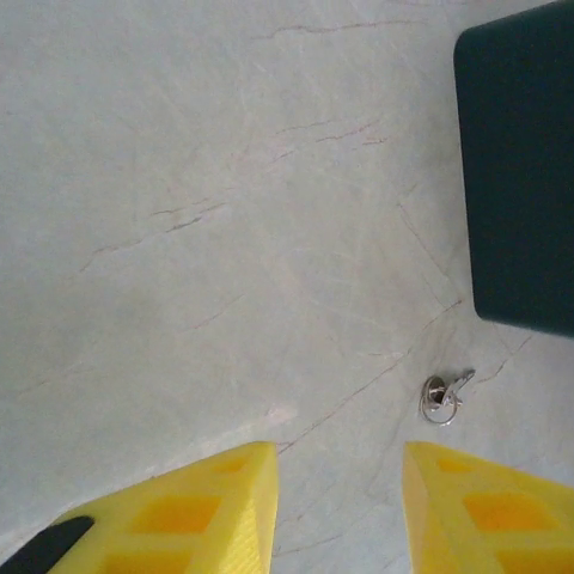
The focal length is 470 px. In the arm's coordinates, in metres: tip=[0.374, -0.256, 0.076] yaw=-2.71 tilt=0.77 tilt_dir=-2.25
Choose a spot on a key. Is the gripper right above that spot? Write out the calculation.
Key: pixel (441, 397)
Going straight down, the gripper lands at: (211, 392)
Gap right in the picture ≈ 0.107 m
Gap up in the picture ≈ -0.030 m
Picture right, in the arm's axes = (cos(yaw), sin(yaw)) = (cos(-2.71), sin(-2.71)) = (-0.908, -0.418)
Picture up, in the arm's axes = (-sin(yaw), cos(yaw)) = (0.418, -0.908)
Move = gap right × picture right + gap up × picture up = 0.107 × (-0.908, -0.418) + (-0.030) × (0.418, -0.908) = (-0.110, -0.017) m
Goal = tip + move = (0.374, -0.256) + (-0.110, -0.017) = (0.264, -0.273) m
Length of the move = √((-0.110)² + (-0.017)²) = 0.111 m
Lined up (within 0.02 m)? 0.111 ≥ 0.02, so no
